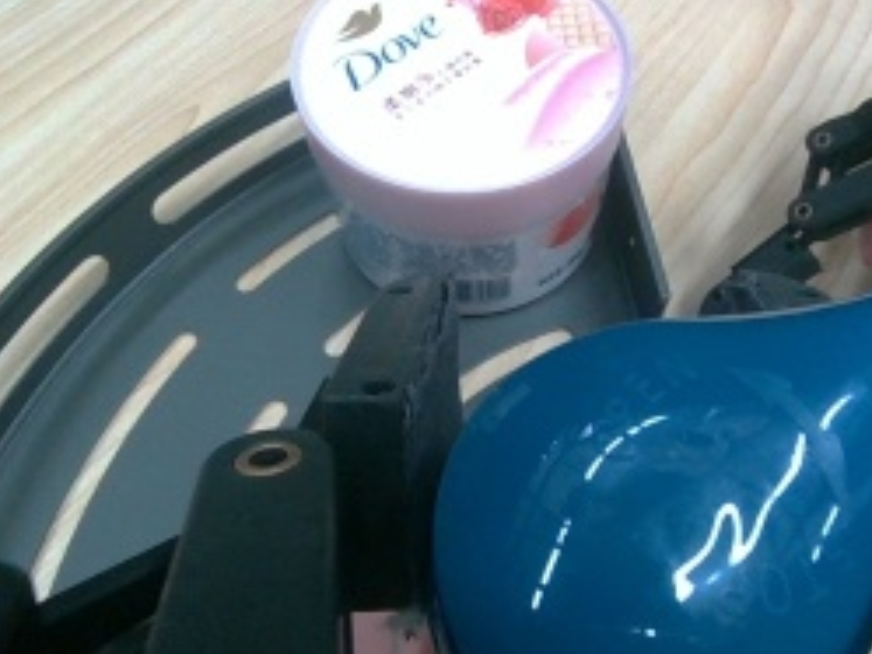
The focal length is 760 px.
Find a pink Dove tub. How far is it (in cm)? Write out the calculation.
Position in the image: (460, 54)
Edges: (290, 73), (606, 167)
Span in pixels = √((606 − 290)² + (167 − 73)²) = 330 px
Real span ≈ 9.1 cm
Depth = focal length × real span / span in pixels = 760 × 9.1 / 330 = 21.0 cm
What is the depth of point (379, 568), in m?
0.079
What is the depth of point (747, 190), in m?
0.286
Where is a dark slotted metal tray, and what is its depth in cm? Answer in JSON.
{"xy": [152, 344], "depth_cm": 24.8}
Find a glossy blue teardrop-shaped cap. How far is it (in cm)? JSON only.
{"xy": [688, 470], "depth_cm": 7.2}
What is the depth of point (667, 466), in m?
0.072
